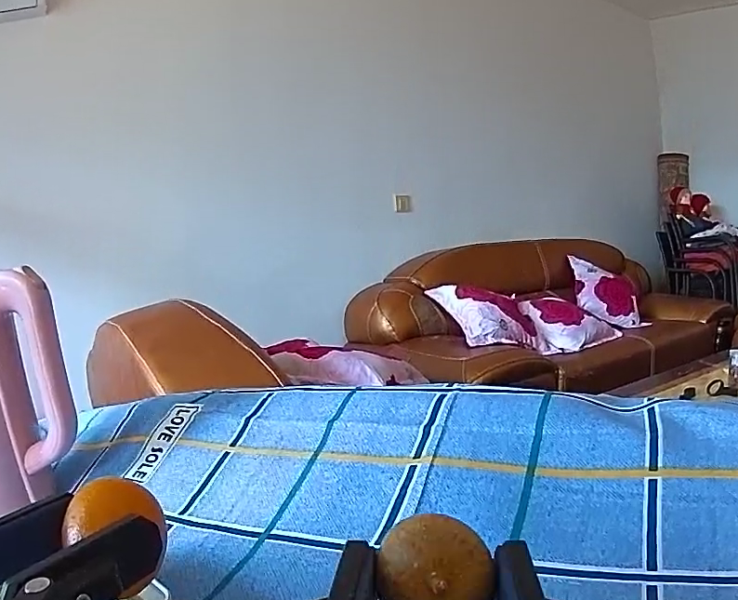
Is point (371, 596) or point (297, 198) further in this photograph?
point (297, 198)

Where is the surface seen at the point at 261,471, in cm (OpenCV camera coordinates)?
(-8.0, 12.2, 39.9)

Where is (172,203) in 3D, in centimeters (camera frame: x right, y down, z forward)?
(-84.4, -43.8, 234.6)

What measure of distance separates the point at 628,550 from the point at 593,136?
388.4cm

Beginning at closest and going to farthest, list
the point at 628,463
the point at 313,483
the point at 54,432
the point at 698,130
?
the point at 628,463 → the point at 313,483 → the point at 54,432 → the point at 698,130

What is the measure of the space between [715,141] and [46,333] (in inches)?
178.00

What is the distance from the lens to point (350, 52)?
9.024ft

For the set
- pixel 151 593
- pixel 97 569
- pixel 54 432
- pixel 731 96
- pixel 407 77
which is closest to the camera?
pixel 97 569

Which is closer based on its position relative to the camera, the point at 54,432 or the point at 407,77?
the point at 54,432

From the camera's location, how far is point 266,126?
100.30 inches

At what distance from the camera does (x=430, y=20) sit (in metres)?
2.98

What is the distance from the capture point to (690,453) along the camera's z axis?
302mm

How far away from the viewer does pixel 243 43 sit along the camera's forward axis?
2.47 metres

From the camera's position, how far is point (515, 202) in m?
3.29

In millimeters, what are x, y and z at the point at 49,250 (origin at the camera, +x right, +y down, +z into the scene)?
(-1306, -256, 2084)

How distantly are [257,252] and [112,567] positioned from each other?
8.109ft

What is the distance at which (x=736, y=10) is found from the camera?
3327 millimetres

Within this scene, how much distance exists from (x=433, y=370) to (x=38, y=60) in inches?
83.17

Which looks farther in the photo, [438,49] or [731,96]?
[731,96]

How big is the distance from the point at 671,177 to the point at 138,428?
449.8 centimetres

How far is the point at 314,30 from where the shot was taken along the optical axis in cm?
264.1

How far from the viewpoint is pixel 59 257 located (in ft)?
6.90

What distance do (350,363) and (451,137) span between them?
1909mm
